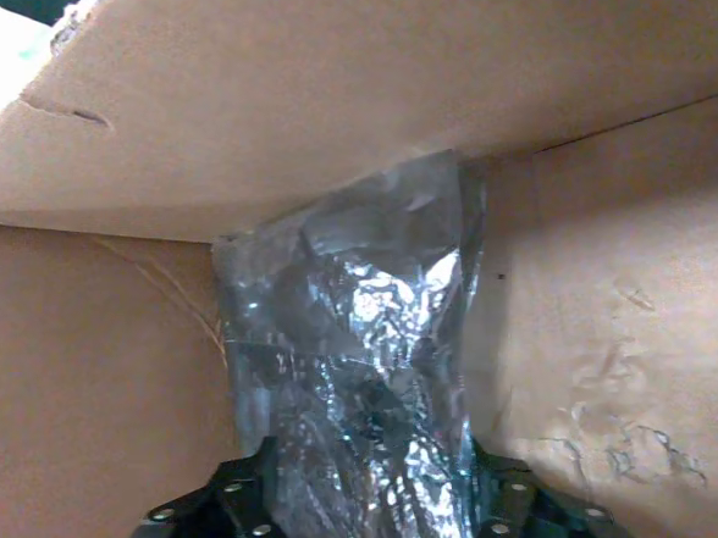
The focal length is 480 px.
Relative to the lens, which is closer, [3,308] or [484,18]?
[484,18]

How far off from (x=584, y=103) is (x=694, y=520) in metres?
0.14

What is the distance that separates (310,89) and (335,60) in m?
0.01

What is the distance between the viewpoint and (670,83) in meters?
0.15

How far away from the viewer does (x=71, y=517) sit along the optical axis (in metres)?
0.20

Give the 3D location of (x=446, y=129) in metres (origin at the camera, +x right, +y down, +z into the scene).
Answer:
(0.029, -0.046, 0.159)

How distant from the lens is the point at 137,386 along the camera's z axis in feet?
0.76

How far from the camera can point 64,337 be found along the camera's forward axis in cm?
20.9

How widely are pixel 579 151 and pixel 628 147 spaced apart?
0.02 metres

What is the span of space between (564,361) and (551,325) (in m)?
0.01

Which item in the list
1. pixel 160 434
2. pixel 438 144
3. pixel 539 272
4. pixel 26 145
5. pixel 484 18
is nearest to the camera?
pixel 484 18

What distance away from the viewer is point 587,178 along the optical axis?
18.4 cm

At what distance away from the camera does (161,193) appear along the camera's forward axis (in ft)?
0.61

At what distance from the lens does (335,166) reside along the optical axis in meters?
0.18

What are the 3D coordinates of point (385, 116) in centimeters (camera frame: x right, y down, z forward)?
(0.8, -4.6, 14.4)

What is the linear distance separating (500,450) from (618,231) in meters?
0.10

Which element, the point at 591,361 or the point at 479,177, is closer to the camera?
the point at 591,361

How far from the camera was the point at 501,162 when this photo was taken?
0.20 metres

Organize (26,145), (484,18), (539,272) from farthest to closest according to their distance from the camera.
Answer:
(539,272), (26,145), (484,18)

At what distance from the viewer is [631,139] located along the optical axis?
0.18m

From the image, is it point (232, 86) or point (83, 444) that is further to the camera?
point (83, 444)

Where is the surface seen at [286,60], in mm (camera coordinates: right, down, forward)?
(-17, -48, 109)

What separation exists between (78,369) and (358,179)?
0.495 feet
